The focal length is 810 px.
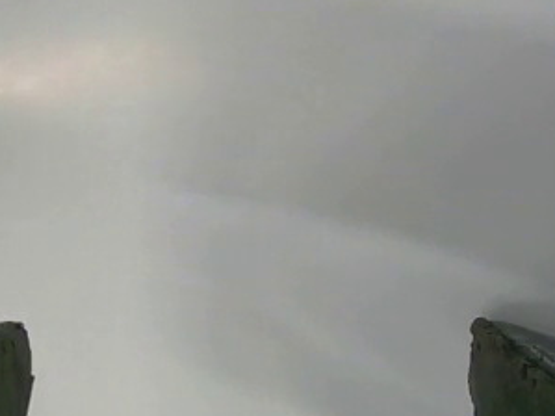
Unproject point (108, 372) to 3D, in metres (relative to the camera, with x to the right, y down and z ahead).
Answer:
(-0.050, 0.049, 0.238)

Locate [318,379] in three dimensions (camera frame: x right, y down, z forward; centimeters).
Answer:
(0.9, 3.9, 18.6)

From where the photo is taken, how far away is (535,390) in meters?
0.114

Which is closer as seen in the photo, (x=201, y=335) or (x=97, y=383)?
(x=201, y=335)

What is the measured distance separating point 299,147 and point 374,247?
0.083ft

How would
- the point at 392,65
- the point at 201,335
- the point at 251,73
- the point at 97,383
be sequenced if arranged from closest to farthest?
1. the point at 392,65
2. the point at 251,73
3. the point at 201,335
4. the point at 97,383

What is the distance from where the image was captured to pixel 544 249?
13.9cm

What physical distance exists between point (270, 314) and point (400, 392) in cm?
3.5

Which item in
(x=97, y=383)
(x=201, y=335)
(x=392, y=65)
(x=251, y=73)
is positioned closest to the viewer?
(x=392, y=65)

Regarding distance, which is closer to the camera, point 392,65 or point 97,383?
point 392,65

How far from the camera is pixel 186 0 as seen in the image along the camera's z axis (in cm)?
16.8

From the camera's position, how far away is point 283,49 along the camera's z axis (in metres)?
0.158

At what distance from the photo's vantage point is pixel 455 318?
156 millimetres

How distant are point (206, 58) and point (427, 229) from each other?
0.193 ft

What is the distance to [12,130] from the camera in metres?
0.221

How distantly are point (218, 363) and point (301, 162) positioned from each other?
2.64 inches

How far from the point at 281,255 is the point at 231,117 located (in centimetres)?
3.2

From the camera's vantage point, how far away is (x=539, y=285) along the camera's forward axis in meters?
0.142

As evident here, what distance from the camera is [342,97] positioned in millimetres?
154

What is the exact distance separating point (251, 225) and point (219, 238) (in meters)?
0.012

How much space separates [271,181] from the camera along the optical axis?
17.2 cm

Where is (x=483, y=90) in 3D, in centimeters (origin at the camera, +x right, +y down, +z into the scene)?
(3.4, -2.0, 13.5)
